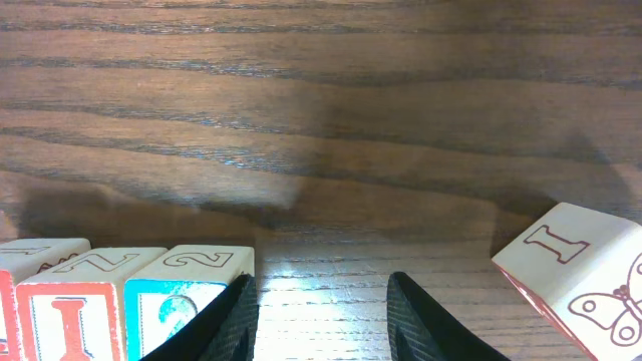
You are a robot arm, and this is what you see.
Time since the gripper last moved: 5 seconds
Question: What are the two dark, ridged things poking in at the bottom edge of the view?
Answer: Gripper fingers

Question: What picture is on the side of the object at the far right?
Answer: A butterfly

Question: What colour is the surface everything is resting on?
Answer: The surface is dark brown.

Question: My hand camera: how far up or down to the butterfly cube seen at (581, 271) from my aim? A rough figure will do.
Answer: Up: 16 millimetres

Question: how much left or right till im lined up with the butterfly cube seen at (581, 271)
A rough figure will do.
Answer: Right: 67 millimetres

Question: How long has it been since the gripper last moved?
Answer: It has been 5 seconds since the gripper last moved.

